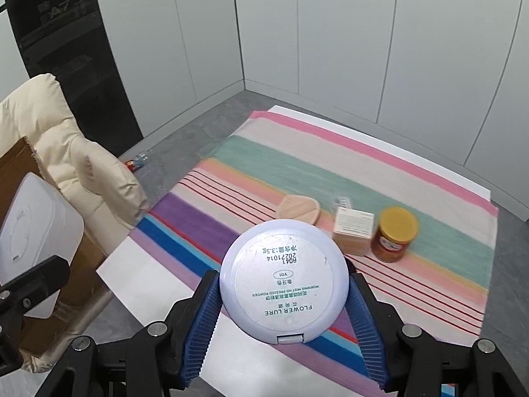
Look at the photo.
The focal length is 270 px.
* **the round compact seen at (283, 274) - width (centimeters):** 5.5
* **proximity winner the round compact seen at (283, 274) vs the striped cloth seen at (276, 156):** round compact
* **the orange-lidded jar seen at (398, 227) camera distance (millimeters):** 336
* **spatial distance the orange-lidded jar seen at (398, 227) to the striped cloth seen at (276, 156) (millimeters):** 280
